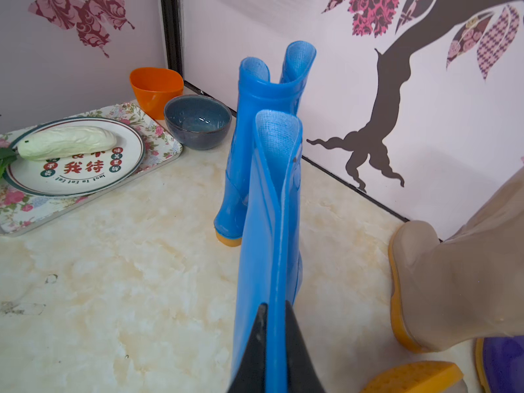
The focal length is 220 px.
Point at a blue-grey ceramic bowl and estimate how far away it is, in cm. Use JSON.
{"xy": [197, 115], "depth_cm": 52.5}
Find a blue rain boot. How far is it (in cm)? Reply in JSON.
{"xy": [260, 95], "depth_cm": 17.9}
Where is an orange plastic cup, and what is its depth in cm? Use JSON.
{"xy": [157, 84], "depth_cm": 55.0}
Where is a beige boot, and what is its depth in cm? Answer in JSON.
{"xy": [508, 279], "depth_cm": 21.0}
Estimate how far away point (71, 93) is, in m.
0.50
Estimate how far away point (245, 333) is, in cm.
12.8
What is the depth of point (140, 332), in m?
0.27
